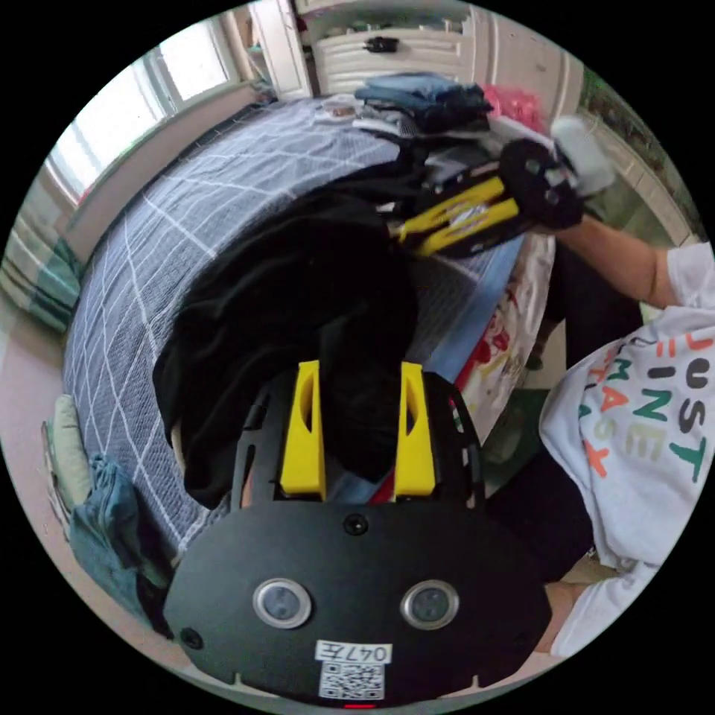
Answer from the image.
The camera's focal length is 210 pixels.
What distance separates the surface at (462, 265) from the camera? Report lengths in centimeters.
~24.7 cm
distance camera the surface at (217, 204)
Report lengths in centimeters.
~36.6 cm
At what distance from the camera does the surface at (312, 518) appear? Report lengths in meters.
~0.047 m
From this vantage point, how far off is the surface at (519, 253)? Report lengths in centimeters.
~26.3 cm
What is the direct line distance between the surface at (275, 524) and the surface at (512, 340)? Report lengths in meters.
~0.295 m
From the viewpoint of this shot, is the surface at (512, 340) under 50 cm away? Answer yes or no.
Yes
